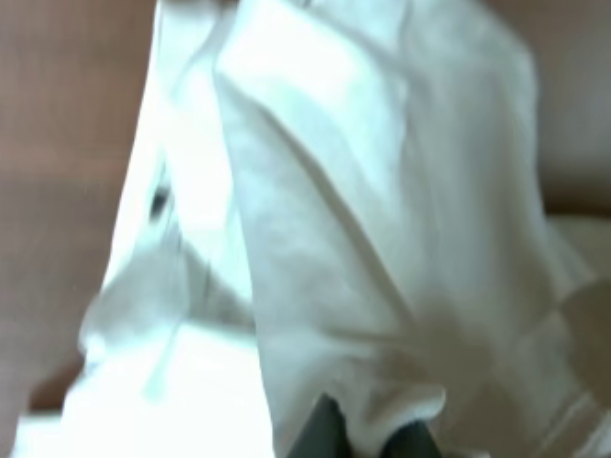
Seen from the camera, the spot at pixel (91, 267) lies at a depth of 10.5 inches.
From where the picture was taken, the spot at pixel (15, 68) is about 9.3 inches away.
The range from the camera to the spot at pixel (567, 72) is 10.6 inches.
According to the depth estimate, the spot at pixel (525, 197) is 10.7 inches from the camera.
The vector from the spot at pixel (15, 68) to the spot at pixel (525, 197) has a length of 8.6 inches.
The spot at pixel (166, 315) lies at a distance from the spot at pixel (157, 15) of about 4.7 inches.
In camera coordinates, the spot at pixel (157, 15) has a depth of 9.2 inches.
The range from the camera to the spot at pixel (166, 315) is 10.1 inches.
